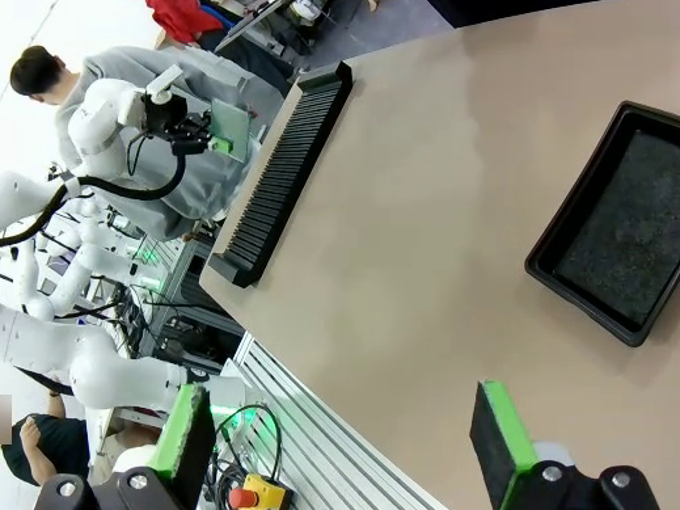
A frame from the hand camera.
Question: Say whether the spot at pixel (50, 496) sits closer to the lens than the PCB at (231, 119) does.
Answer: yes

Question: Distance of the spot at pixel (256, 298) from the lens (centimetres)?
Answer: about 85.6 cm

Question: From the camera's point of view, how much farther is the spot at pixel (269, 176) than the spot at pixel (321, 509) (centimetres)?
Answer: about 26.8 cm

